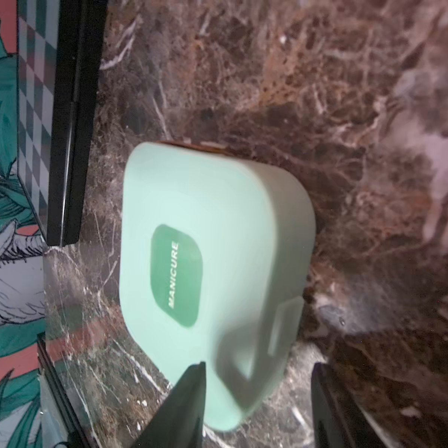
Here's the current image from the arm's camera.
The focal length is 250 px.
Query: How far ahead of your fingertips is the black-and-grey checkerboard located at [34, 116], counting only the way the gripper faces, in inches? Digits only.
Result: 7.9
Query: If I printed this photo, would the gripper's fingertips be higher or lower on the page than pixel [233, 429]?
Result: higher
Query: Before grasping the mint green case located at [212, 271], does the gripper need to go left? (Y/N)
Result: Y
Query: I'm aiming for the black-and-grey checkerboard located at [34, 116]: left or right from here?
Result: left
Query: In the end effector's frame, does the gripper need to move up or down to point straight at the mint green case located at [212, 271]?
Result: up
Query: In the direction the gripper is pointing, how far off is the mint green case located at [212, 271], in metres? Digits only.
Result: 0.016
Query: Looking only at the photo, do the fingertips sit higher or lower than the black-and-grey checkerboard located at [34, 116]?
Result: lower
